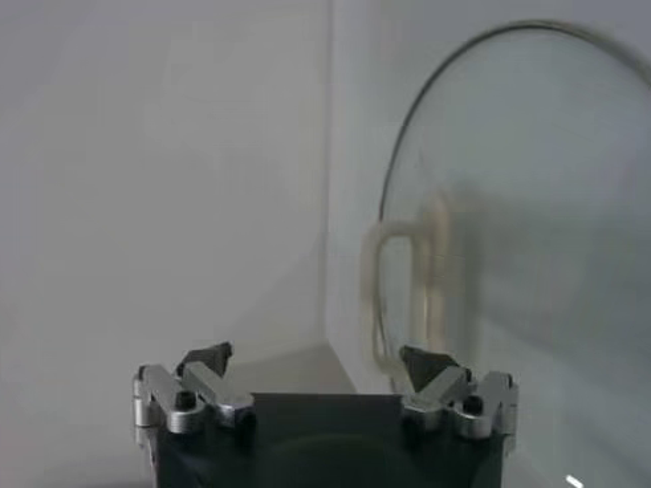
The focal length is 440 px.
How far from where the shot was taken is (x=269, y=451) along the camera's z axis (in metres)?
0.132

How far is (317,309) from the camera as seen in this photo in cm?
61.0

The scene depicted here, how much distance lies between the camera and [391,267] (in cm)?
34.6

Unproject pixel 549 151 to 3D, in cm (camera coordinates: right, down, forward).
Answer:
(10.0, -4.1, 20.0)

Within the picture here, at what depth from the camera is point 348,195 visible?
0.477 meters

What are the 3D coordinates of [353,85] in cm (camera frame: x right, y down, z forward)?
(2.8, -16.1, 44.7)

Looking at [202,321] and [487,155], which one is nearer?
[487,155]

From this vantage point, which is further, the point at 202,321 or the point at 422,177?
the point at 202,321

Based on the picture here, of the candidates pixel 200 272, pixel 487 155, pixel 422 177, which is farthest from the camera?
pixel 200 272

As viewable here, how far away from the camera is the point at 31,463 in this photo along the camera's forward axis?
0.568m

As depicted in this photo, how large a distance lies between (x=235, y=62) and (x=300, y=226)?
0.214m

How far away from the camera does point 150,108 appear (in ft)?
1.639

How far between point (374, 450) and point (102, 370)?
21.14 inches

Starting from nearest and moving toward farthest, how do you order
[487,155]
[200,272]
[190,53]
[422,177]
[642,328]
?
[642,328]
[487,155]
[422,177]
[190,53]
[200,272]

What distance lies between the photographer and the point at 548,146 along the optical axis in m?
0.200

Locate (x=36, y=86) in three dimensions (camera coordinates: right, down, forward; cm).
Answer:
(-32.2, -17.5, 46.5)

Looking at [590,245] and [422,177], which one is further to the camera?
[422,177]

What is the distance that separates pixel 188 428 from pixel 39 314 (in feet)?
1.639

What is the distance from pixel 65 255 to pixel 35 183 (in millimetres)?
91

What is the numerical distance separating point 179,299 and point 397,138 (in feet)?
1.194

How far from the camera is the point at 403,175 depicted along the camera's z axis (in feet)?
1.095

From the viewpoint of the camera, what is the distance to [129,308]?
1.802 feet

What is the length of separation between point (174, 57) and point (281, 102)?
13.4cm
